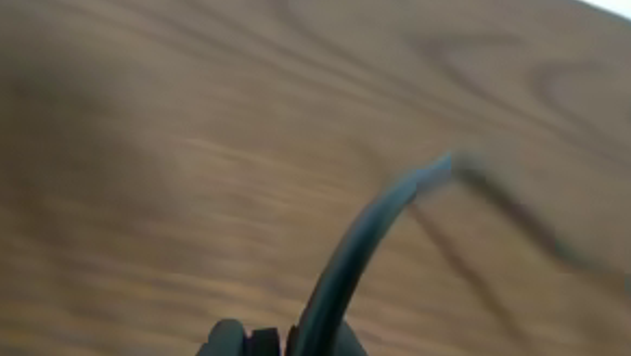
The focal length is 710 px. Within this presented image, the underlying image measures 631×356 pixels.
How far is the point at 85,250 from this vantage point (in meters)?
0.312

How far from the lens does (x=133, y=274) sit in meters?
0.317

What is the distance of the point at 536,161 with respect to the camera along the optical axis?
0.473 metres

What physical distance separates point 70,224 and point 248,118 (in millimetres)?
113

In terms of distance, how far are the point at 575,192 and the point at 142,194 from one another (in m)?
0.293

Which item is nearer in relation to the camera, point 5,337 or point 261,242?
point 5,337

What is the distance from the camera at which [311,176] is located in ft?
1.261

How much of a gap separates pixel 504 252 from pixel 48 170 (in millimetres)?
261

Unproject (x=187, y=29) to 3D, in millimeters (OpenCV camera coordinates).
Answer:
(-72, -83, 385)

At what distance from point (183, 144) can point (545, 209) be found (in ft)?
0.785

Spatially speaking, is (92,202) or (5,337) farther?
(92,202)

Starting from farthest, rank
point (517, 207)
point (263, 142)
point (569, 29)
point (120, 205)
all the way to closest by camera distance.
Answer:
point (569, 29) → point (517, 207) → point (263, 142) → point (120, 205)

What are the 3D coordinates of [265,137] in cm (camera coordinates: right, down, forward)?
(-2.7, -2.2, 38.0)

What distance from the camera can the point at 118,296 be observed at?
1.019 ft

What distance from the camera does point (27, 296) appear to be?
292 mm

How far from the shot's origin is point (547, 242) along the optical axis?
0.448 metres

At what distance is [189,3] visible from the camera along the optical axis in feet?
1.287

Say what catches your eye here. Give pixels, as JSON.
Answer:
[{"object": "black cable", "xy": [330, 287]}]
